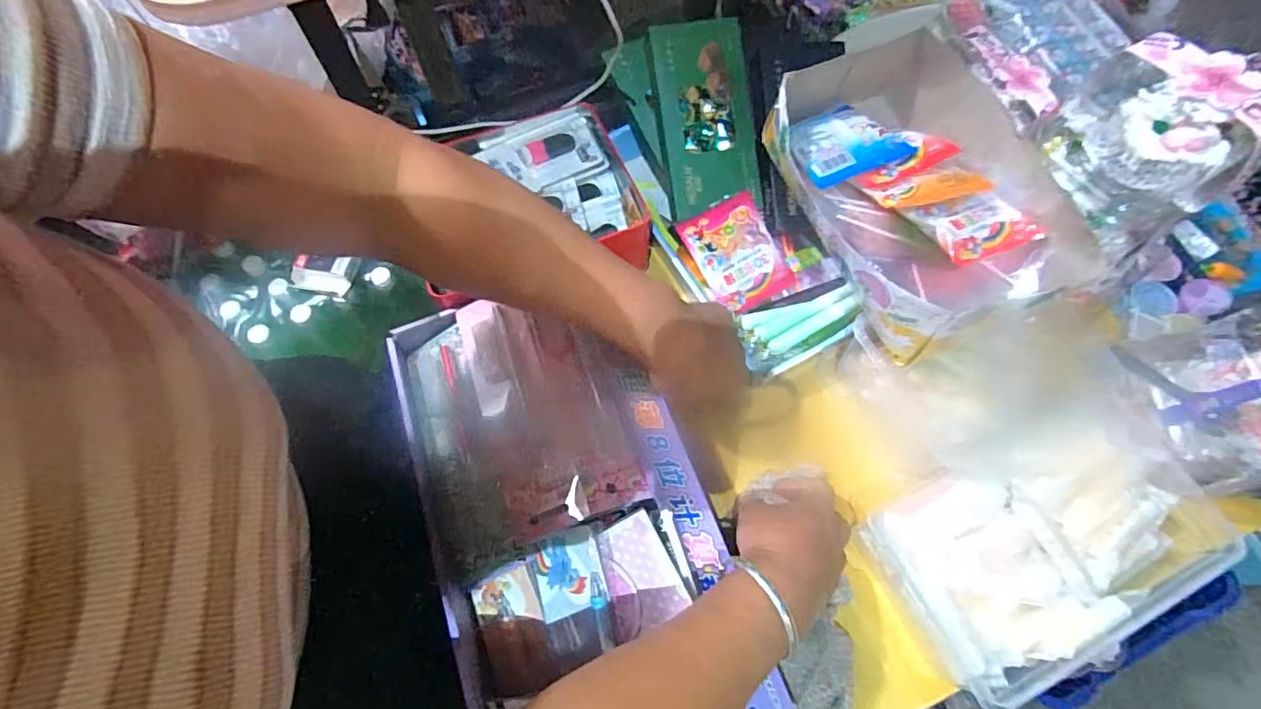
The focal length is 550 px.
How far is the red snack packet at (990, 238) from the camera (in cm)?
40.9
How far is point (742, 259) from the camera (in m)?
0.52
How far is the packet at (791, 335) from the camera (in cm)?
49.1
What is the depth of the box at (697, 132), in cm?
52.0
